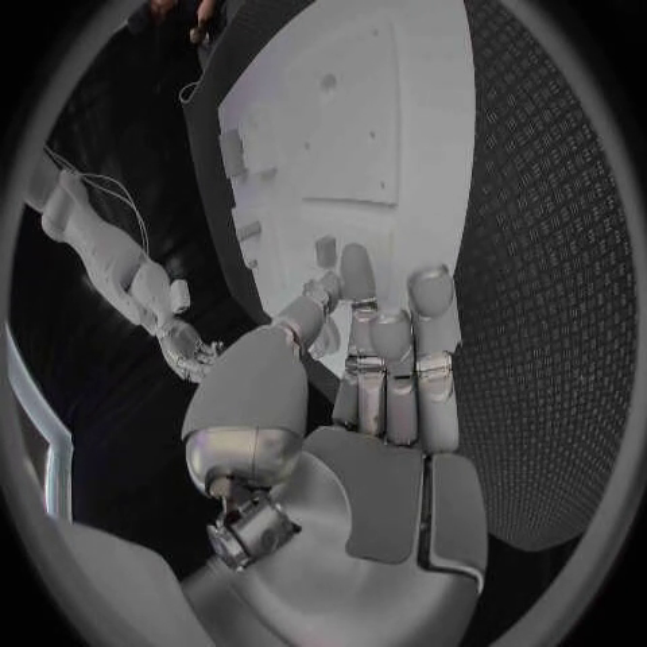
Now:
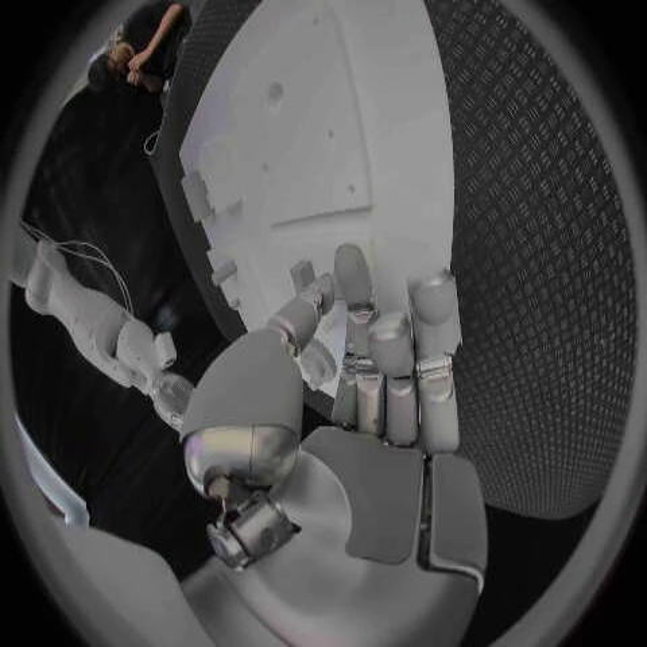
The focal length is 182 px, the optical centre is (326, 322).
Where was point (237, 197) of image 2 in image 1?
[274, 164]
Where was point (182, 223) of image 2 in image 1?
[209, 175]
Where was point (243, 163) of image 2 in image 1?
[285, 135]
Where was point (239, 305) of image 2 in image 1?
[256, 266]
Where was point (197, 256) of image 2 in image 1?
[219, 211]
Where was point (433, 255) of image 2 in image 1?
[442, 260]
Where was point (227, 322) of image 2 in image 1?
[238, 280]
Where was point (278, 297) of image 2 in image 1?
[297, 265]
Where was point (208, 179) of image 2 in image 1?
[246, 141]
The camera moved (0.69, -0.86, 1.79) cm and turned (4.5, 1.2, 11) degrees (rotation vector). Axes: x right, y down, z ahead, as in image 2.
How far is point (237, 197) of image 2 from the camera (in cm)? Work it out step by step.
Same point in image 1: (274, 164)
Lens distortion: too large to triangulate
Depth by eye ≈ 17.0 cm
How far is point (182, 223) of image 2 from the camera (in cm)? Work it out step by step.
Same point in image 1: (209, 175)
Lens distortion: too large to triangulate
Depth by eye ≈ 37.2 cm
